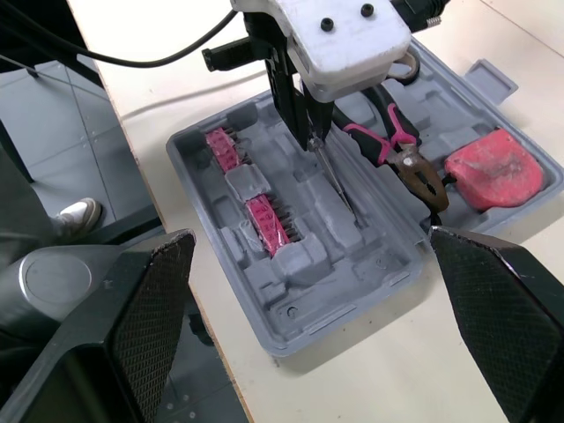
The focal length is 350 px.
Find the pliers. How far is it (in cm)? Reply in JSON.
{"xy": [411, 167], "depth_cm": 26.1}
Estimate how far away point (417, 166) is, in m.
0.26
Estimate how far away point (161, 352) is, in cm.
7.4
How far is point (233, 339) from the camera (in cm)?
23.1
